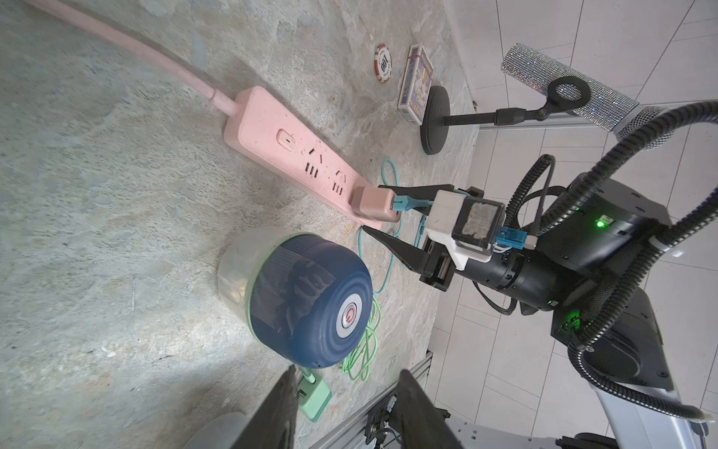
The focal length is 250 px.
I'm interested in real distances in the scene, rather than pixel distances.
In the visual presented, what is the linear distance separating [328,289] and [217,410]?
0.603ft

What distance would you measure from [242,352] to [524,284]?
0.297 metres

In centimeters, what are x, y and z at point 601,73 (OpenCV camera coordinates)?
(52.4, -31.5, 51.9)

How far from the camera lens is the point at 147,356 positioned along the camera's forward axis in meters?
0.180

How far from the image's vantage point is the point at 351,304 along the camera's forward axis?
171mm

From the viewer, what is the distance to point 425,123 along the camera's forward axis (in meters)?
0.443

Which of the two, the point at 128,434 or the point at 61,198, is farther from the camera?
the point at 128,434

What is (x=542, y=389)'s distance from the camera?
675 millimetres

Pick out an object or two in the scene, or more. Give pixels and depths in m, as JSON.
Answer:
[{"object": "pink adapter", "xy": [376, 204], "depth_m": 0.265}]

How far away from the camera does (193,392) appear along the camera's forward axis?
211mm

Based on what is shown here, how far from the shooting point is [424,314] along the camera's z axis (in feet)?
2.260

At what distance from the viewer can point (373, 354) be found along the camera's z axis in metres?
0.462

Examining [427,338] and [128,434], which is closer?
[128,434]

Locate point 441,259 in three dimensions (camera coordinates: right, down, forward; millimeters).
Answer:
(106, 26, 284)

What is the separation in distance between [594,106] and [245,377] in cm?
53.4

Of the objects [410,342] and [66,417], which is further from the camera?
[410,342]

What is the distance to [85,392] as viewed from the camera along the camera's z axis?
0.512ft

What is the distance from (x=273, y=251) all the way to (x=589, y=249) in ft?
0.892
